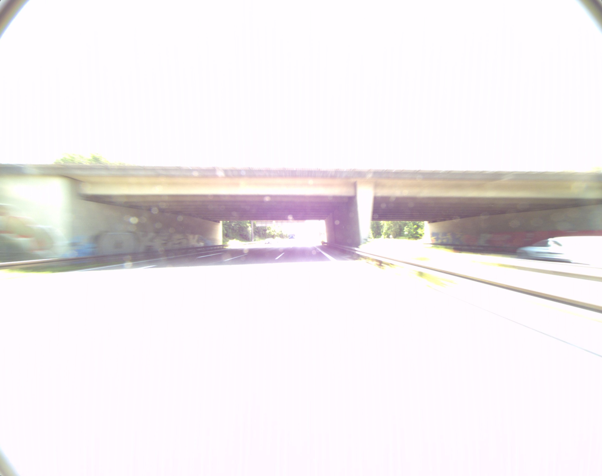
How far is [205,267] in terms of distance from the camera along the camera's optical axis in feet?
42.0

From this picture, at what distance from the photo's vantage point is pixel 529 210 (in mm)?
25350

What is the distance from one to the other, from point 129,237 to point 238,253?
994cm

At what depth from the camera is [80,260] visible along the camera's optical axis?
13466 mm

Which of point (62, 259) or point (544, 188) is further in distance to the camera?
point (544, 188)

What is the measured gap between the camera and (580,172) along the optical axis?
54.0 feet

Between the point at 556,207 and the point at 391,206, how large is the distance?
691 inches

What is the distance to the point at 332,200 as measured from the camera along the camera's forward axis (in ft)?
63.5

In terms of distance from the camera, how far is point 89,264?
15854mm

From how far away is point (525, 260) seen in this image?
15477mm

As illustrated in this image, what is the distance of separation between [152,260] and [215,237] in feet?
64.2

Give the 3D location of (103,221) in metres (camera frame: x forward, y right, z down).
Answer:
(17.20, -16.13, -1.51)

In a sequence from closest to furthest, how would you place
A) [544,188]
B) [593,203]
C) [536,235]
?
[544,188]
[593,203]
[536,235]

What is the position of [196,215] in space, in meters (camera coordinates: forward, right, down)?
(32.71, -16.36, -3.80)

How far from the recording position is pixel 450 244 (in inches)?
1352

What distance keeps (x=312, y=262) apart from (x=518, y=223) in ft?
92.5

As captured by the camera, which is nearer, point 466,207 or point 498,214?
point 466,207

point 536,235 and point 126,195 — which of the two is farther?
point 536,235

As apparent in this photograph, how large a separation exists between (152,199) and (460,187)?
2601cm

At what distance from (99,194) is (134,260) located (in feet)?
20.6

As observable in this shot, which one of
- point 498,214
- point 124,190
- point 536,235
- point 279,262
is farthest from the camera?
point 498,214

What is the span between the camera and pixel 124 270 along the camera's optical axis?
12.6m

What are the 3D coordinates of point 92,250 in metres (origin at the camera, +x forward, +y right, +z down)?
(16.19, -16.08, 0.78)
